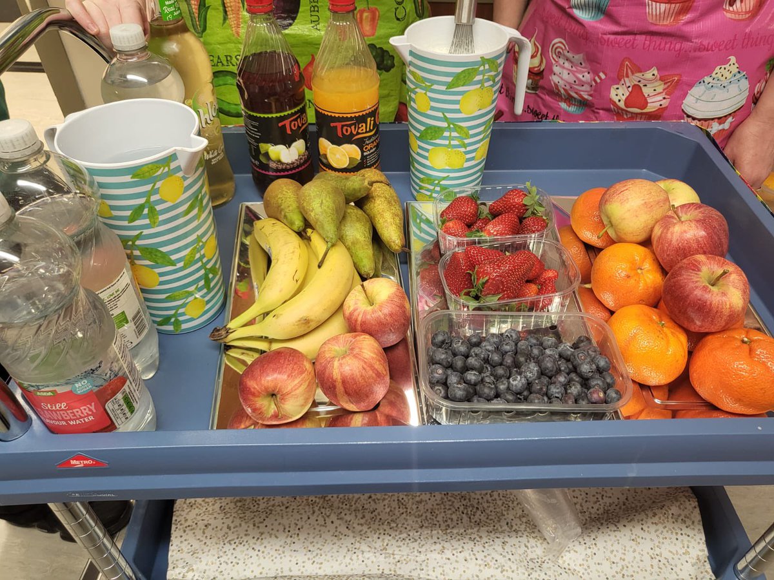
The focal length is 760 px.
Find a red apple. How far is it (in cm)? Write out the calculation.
Location: (705, 293)
Opposite edges: (663, 291), (749, 295)
Size in the image = √((749 − 663)² + (295 − 291)²) = 86 px
True size ≈ 7.7 cm
Distance = focal length × true size / size in the image = 760 × 7.7 / 86 = 68.0 cm
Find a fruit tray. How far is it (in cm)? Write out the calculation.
Location: (321, 403)
Opposite edges: (228, 290), (420, 424)
Size in the image = √((420 − 228)² + (424 − 290)²) = 234 px
True size ≈ 21.5 cm
Distance = focal length × true size / size in the image = 760 × 21.5 / 234 = 69.8 cm
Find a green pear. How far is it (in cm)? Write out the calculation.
Location: (322, 209)
Opposite edges: (316, 179), (322, 264)
Size in the image = √((322 − 316)² + (264 − 179)²) = 85 px
True size ≈ 8.4 cm
Distance = focal length × true size / size in the image = 760 × 8.4 / 85 = 75.1 cm
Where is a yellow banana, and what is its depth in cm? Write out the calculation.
Location: (308, 298)
Opposite edges: (231, 339), (351, 258)
Size in the image = √((351 − 231)² + (339 − 258)²) = 145 px
True size ≈ 13.5 cm
Distance = focal length × true size / size in the image = 760 × 13.5 / 145 = 70.8 cm
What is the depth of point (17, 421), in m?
0.59
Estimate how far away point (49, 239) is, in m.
0.56
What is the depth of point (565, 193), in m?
0.91
